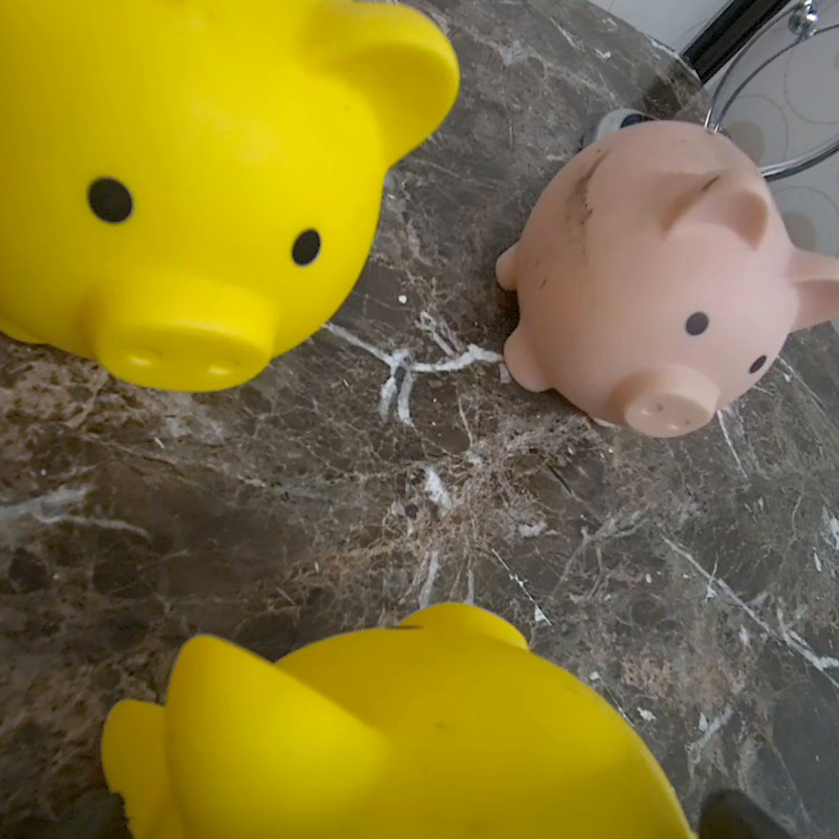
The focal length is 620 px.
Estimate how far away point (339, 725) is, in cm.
8.0
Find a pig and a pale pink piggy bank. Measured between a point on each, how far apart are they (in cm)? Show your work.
Pig: pixel (166, 105), depth ≈ 10.3 cm
Pale pink piggy bank: pixel (657, 271), depth ≈ 21.1 cm
Gap across the image ≈ 12.6 cm
Depth gap = 21.1 − 10.3 = 10.8 cm
Straight-line distance = √(gap across the image² + depth gap²) = √(12.6² + 10.8²) = 16.6 cm
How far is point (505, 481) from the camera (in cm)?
24.7
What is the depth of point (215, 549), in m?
0.17
